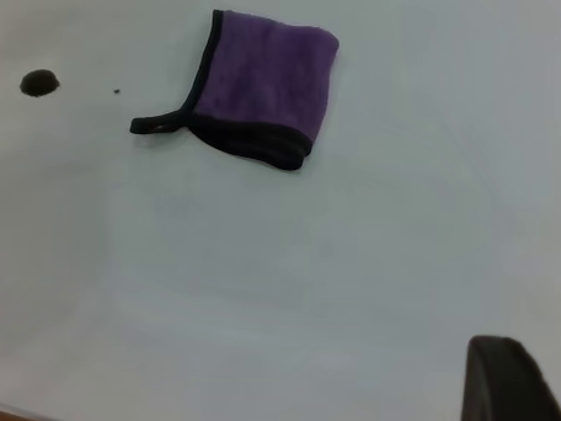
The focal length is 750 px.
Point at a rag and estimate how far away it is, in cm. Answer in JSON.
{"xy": [261, 91], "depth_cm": 57.1}
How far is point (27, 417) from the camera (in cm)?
44.7
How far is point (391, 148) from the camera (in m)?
0.569
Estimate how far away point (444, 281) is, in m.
0.512
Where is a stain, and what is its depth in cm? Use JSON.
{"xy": [37, 83], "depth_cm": 57.5}
